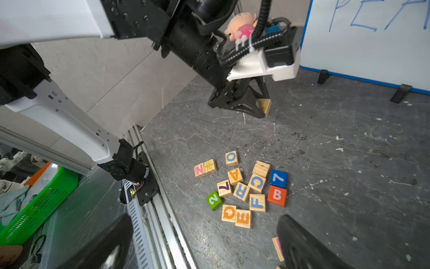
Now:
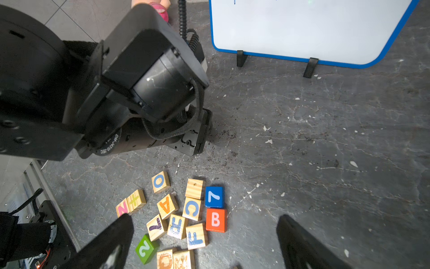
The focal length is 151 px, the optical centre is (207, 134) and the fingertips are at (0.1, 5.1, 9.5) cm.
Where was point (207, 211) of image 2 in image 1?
[271, 187]
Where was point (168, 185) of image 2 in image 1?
[238, 162]
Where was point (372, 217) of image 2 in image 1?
out of view
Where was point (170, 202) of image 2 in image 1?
[238, 173]
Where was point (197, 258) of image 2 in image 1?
[254, 219]
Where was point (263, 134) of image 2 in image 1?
[334, 142]
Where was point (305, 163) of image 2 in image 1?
[376, 175]
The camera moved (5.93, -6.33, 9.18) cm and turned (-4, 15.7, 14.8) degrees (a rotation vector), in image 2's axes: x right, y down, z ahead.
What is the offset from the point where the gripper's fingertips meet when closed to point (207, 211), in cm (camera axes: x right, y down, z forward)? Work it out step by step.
In image 1: (271, 187)
Lens distortion: small
Without the rotation = (271, 187) rotated by (4, -15.7, -14.8) degrees = (235, 161)
Parallax in y = 161 - 211 = -50 px
Pixels from centre = 161 - 134 = 27 px
Depth = (focal length * move down - pixels from centre * move ahead) / parallax = (151 * (-6.33) - 27 * 9.18) / (-50) = (-955.83 - 247.86) / (-50) = -1203.69 / (-50) = 24.1 cm
Right of the camera ~ 0.1 cm
Down from the camera ~ 11.5 cm
Offset = (right, down, depth) - fingertips = (0.1, 11.5, 24.1) - (0.1, 5.1, 9.5) = (0.0, 6.4, 14.6) cm
Would the fingertips close on that exact spot? no
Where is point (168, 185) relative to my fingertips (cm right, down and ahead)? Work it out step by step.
In image 1: (238, 162)
Lens distortion: small
Without the rotation = (238, 162) rotated by (4, -15.7, -14.8) degrees = (201, 147)
Parallax in y = 147 - 185 = -38 px
Pixels from centre = 147 - 134 = 13 px
Depth = (focal length * move down - pixels from centre * move ahead) / parallax = (151 * (-6.33) - 13 * 9.18) / (-38) = (-955.83 - 119.34) / (-38) = -1075.17 / (-38) = 28.3 cm
Right of the camera ~ -7.2 cm
Down from the camera ~ 9.0 cm
Offset = (right, down, depth) - fingertips = (-7.2, 9.0, 28.3) - (0.1, 5.1, 9.5) = (-7.3, 3.9, 18.8) cm
Would the fingertips close on that exact spot? no
